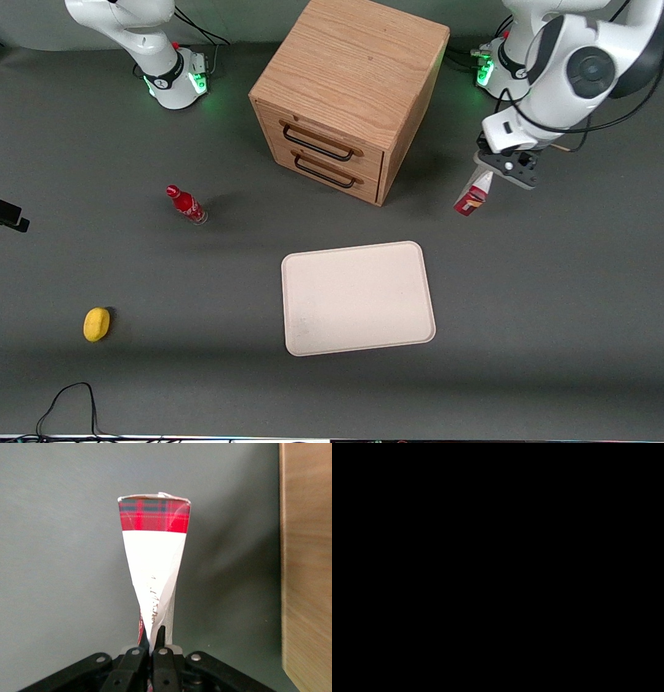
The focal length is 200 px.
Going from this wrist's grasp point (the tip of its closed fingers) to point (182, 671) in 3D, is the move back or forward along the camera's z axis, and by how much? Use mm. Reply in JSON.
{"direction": "back", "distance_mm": 56}

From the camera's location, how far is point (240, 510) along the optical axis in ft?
0.820

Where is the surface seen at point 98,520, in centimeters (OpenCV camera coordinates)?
(-8.3, -5.9, 24.2)

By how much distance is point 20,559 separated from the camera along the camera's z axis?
247 mm

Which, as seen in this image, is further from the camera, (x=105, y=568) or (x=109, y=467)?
(x=105, y=568)

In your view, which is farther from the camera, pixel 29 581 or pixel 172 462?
pixel 29 581

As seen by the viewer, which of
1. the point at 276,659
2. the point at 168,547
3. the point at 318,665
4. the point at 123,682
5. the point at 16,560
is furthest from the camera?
the point at 276,659

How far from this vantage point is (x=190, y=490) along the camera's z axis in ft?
0.785

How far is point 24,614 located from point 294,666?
1.210 ft

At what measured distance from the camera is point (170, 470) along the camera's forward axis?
0.232m

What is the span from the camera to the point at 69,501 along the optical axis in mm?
233

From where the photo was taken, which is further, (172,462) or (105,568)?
(105,568)

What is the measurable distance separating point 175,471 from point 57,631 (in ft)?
0.858

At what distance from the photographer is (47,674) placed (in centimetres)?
29.6

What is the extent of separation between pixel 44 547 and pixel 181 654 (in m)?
0.215

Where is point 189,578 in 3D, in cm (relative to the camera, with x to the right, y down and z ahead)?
(3.0, 1.1, 27.0)

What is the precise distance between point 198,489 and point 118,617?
0.197 metres

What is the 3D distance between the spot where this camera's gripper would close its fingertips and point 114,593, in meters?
0.122

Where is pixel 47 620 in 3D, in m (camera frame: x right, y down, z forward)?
(-0.164, 0.069, 0.273)

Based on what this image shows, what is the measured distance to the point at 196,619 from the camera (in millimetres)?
288

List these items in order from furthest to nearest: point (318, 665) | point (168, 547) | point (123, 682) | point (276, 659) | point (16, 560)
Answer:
point (276, 659) → point (16, 560) → point (318, 665) → point (168, 547) → point (123, 682)

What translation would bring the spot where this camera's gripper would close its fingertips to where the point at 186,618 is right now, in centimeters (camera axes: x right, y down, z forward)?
(3.9, 1.6, 12.2)

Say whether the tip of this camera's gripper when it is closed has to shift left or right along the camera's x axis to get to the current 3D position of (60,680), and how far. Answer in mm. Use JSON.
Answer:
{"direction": "left", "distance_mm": 37}

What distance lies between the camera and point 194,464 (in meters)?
0.232

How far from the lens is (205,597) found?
0.915 ft

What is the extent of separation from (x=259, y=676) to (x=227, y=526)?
250 millimetres

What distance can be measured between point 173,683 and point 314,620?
0.665 feet
